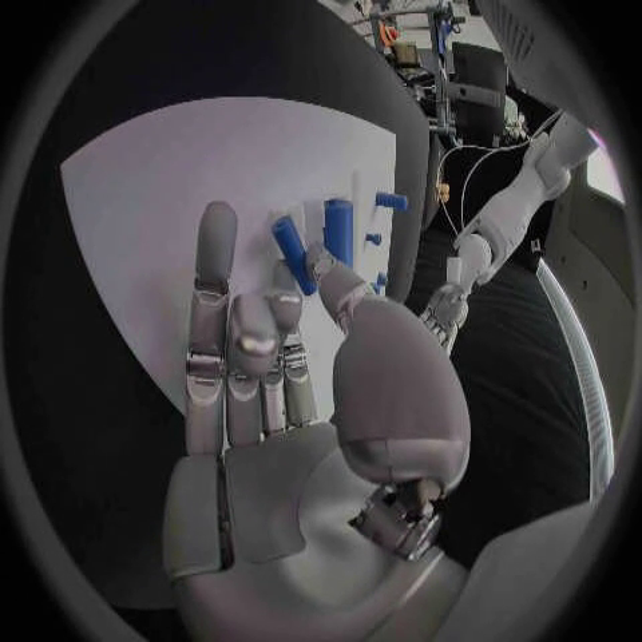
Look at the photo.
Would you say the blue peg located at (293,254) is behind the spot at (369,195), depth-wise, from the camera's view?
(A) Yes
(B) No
B

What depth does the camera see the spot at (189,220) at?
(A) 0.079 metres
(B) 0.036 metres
A

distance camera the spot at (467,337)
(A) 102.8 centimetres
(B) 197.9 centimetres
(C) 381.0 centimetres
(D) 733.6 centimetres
A

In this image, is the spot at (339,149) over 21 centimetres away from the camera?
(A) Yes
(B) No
B

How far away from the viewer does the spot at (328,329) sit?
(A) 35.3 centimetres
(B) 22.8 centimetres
B

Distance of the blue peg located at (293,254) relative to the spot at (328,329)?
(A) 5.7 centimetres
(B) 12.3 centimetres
B

